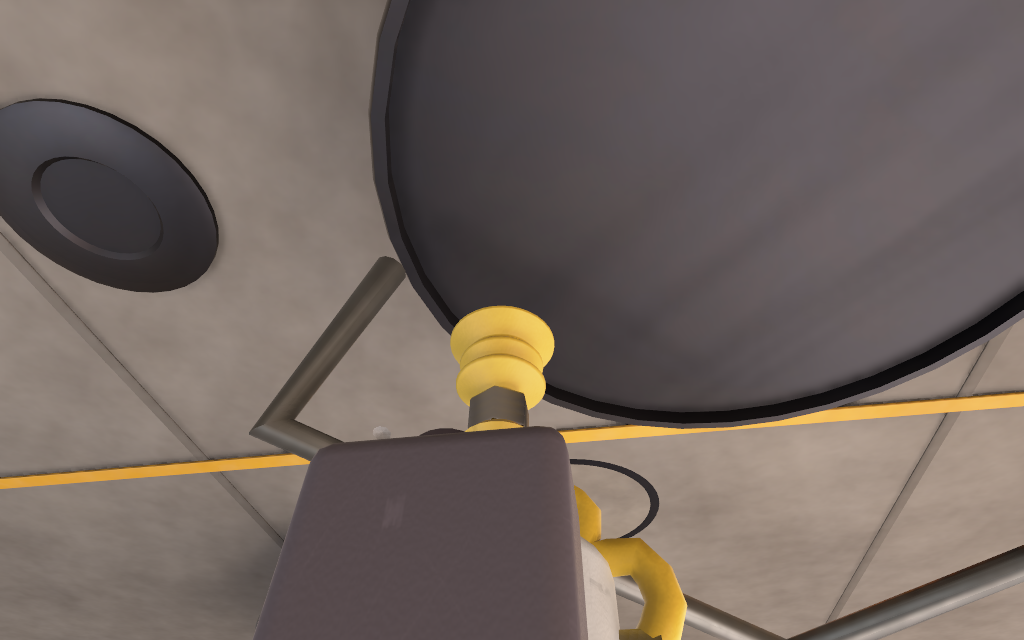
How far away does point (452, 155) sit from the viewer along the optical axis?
0.270 m

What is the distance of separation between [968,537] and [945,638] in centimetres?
55.4

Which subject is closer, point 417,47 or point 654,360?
point 417,47

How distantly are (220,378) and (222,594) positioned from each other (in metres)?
0.763

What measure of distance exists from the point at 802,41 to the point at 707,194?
0.247 feet

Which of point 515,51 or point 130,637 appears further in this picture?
point 130,637

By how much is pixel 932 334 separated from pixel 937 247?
0.071 m

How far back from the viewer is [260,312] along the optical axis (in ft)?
2.204

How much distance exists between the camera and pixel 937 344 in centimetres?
35.1

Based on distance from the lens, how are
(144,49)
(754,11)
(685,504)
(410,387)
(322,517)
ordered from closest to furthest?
1. (322,517)
2. (754,11)
3. (144,49)
4. (410,387)
5. (685,504)

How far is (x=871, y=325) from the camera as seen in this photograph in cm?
34.1

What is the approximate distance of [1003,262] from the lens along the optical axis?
30.8cm

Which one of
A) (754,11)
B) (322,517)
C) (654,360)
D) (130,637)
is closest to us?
(322,517)

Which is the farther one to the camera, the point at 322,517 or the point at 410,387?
the point at 410,387

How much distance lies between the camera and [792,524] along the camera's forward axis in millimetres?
997

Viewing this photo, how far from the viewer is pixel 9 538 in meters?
1.078

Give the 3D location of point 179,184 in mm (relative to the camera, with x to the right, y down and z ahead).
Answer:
(-322, -131, 546)

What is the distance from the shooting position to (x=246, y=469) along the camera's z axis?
90.3 centimetres

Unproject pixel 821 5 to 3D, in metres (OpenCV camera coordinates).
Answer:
(0.123, -0.125, 0.225)

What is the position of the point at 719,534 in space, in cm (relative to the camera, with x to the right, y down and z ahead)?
(37.8, 39.0, 102.6)

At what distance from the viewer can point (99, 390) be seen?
0.775 metres

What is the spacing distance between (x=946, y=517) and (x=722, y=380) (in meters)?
0.904

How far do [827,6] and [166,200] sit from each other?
22.60 inches
